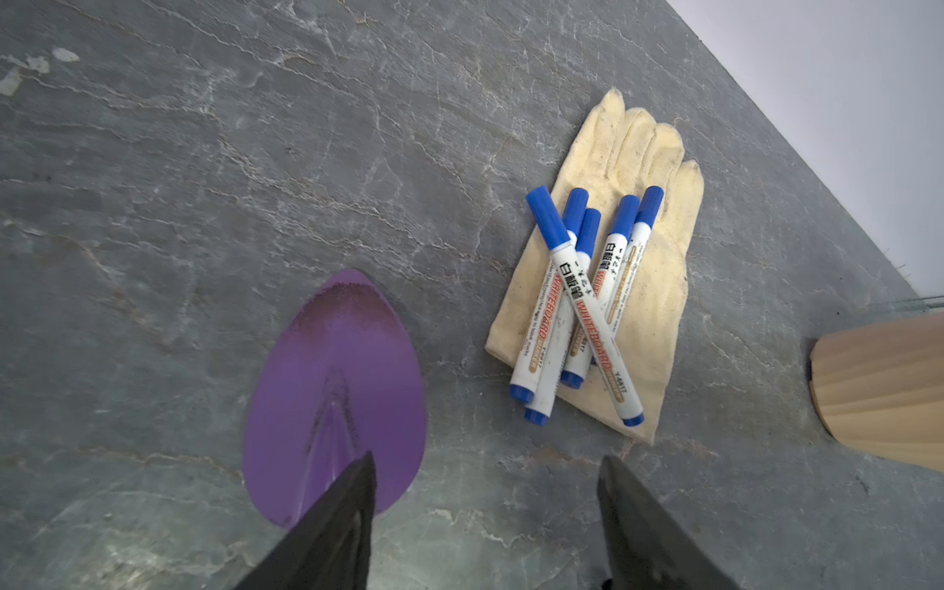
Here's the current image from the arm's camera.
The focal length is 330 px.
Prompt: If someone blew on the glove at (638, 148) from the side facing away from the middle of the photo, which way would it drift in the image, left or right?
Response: left

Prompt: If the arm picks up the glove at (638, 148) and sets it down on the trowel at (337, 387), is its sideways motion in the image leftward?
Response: yes

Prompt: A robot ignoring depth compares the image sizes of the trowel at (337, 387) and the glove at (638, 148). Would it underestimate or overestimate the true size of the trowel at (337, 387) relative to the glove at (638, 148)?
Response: overestimate

